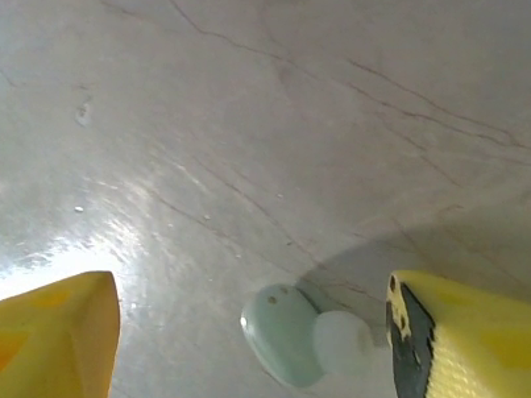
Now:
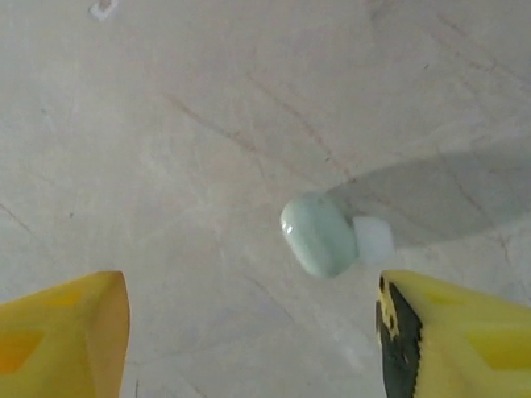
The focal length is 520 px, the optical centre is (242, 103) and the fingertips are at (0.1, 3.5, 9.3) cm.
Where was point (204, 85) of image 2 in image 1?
[167, 174]
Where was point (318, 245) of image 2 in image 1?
[300, 342]
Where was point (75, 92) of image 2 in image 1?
[87, 193]
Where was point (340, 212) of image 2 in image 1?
[316, 304]
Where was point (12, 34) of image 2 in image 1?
[40, 148]
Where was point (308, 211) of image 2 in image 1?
[287, 303]
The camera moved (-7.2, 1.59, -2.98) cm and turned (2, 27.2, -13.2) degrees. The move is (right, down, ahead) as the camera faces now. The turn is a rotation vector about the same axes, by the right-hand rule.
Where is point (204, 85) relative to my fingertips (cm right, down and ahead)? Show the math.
Same point in image 1: (167, 174)
Lens distortion: small
Without the rotation = (167, 174) rotated by (-2, -27.2, 13.2) degrees = (-149, 154)
Parallax in x = -149 - 204 = -353 px
Pixels from centre = -149 - 242 = -391 px
Depth = (focal length * move right - pixels from centre * move ahead) / parallax = (520 * (-7.2) - (-391) * (-2.98)) / (-353) = (-3744 - 1165.18) / (-353) = -4909.18 / (-353) = 13.9 cm
Right of the camera = (x - centre x) * depth / focal length = (204 - 242) * 13.9 / 520 = -1.0 cm
Down from the camera = (y - centre y) * depth / focal length = (85 - 103) * 13.9 / 520 = -0.5 cm
From the fingertips = (right, down, depth) - fingertips = (-1.0, -0.5, 13.9) - (0.1, 3.5, 9.3) = (-1.1, -4.0, 4.6) cm
Would the fingertips close on that exact spot? no
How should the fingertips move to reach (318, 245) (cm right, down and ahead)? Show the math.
Same point in image 1: (300, 342)
Lens distortion: small
Without the rotation = (300, 342) rotated by (-2, -27.2, 13.2) degrees = (-23, 365)
Parallax in x = -23 - 318 = -341 px
Pixels from centre = -23 - 242 = -265 px
Depth = (focal length * move right - pixels from centre * move ahead) / parallax = (520 * (-7.2) - (-265) * (-2.98)) / (-341) = (-3744 - 789.7) / (-341) = -4533.7 / (-341) = 13.3 cm
Right of the camera = (x - centre x) * depth / focal length = (318 - 242) * 13.3 / 520 = 1.9 cm
Down from the camera = (y - centre y) * depth / focal length = (245 - 103) * 13.3 / 520 = 3.6 cm
From the fingertips = (right, down, depth) - fingertips = (1.9, 3.6, 13.3) - (0.1, 3.5, 9.3) = (1.8, 0.1, 4.0) cm
Would the fingertips close on that exact spot? no
